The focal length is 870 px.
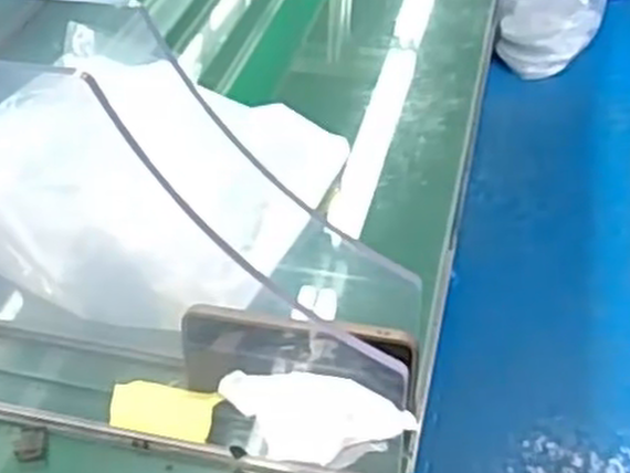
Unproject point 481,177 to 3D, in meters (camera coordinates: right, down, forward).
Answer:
(0.428, -0.153, 2.289)

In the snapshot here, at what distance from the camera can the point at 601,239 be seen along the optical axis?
6.869 ft

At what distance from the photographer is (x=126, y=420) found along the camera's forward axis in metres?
0.631

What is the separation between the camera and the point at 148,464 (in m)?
0.615

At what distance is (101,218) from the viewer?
731mm

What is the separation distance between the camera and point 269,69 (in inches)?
110.17

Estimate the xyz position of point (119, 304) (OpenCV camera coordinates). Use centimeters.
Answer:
(-16.3, 5.7, 71.4)

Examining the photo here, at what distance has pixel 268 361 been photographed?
0.623 m

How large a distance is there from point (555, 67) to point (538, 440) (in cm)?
157.2

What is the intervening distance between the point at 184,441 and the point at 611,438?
1.184 metres

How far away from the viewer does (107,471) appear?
610mm

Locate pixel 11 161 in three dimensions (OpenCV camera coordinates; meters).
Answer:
(-0.315, -0.077, 0.885)

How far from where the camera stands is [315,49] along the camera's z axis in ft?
9.277

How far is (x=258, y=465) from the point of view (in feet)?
1.986
